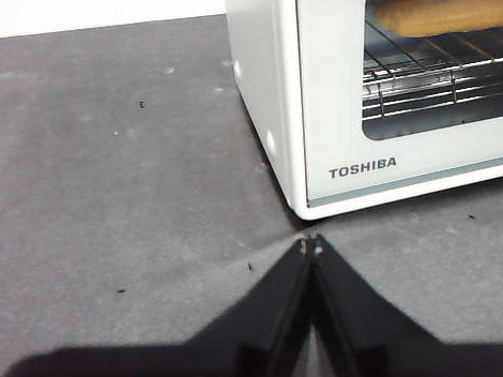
1. Based on the hand-eye camera, up or down to aim at the corn at 470,3?
up
2. How far forward is the corn at 470,3, measured from the fingertips along where the gripper points? Use centimeters. Digits only.
24.2
3. Right or left: which way to slide the gripper toward the corn at 470,3?
right
